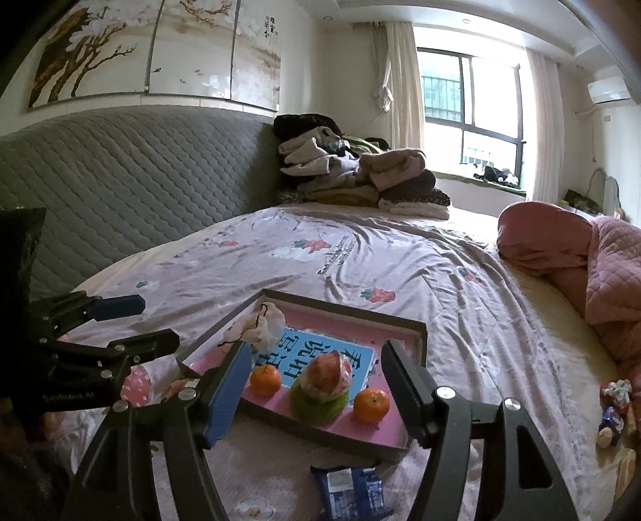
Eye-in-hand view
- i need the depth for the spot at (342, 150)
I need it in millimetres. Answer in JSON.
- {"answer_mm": 1402}
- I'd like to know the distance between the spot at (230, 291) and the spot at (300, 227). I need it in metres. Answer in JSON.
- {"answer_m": 0.435}
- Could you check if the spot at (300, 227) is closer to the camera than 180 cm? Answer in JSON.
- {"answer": true}
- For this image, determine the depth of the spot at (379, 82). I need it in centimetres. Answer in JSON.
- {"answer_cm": 202.0}
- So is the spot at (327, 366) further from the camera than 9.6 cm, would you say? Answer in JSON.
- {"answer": true}
